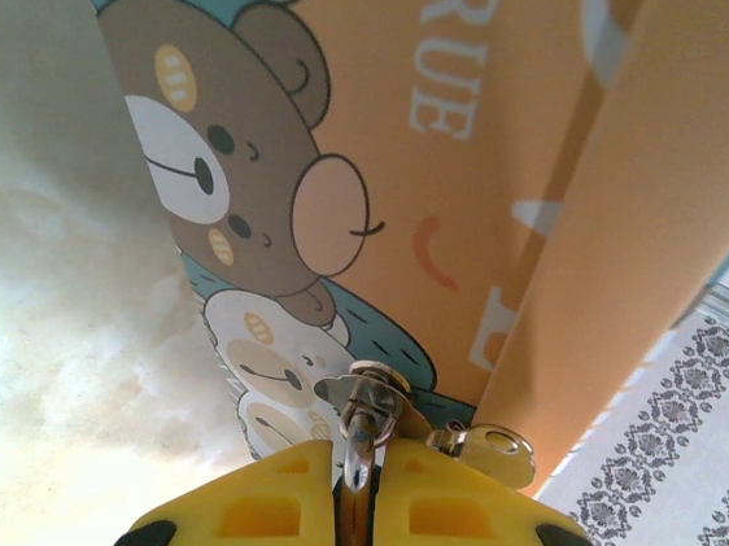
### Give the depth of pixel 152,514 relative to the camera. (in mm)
64 mm.

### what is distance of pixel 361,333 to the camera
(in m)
Roughly 0.081 m from the viewpoint.

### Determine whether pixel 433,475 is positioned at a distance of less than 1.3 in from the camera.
no

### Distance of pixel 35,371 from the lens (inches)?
Depth: 4.8 in.

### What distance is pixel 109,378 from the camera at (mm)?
Approximately 143 mm.

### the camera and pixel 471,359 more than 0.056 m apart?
yes

